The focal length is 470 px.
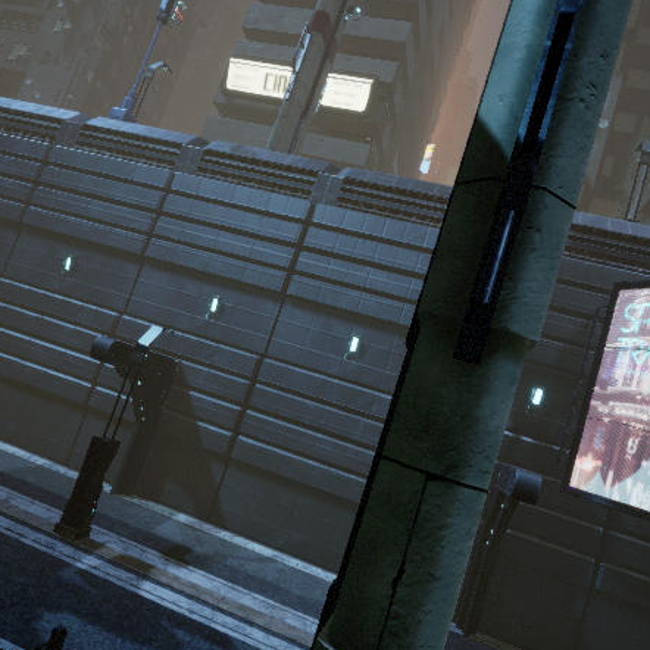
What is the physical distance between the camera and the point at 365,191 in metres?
17.8

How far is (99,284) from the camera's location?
1929cm

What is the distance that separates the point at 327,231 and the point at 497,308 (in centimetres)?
1490

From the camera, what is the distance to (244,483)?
15910 mm

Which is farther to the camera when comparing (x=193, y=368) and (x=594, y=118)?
(x=193, y=368)

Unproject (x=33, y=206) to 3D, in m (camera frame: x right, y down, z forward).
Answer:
(-12.02, -4.81, 21.02)

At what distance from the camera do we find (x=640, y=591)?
12.1 m

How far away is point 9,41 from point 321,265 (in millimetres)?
44597

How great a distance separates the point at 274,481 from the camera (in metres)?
15.7

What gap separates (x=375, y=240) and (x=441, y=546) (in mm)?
15066

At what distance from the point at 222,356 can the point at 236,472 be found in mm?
4090

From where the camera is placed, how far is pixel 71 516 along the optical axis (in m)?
11.7

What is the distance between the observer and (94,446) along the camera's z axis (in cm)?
1199

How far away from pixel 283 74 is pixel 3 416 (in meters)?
26.4

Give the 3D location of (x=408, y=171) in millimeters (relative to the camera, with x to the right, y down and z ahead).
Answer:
(7571, -13507, 42679)

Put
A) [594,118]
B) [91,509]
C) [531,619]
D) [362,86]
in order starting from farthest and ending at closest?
1. [362,86]
2. [531,619]
3. [91,509]
4. [594,118]

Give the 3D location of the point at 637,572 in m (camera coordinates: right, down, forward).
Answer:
(9.05, 7.16, 12.41)

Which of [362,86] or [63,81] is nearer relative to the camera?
[362,86]

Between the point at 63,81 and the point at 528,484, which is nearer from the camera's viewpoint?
the point at 528,484

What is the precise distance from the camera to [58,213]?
20398 mm

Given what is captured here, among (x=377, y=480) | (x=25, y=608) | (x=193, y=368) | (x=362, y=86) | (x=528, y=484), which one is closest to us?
(x=377, y=480)

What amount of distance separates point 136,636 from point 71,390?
1195cm

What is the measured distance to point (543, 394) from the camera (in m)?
14.2
